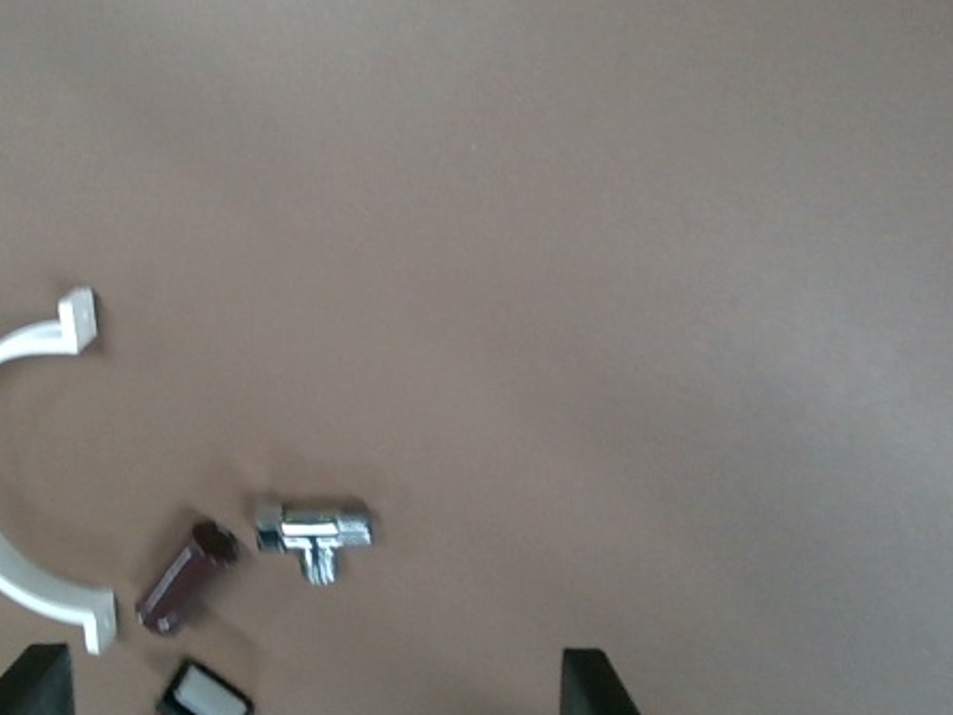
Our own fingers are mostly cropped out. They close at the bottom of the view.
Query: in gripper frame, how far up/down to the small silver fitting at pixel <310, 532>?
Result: down by 37 mm
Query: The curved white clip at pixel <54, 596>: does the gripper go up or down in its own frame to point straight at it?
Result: down
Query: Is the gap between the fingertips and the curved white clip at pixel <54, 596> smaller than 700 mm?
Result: yes
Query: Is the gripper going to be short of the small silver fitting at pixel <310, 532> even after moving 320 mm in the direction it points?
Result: no
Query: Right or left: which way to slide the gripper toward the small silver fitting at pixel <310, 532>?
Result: left
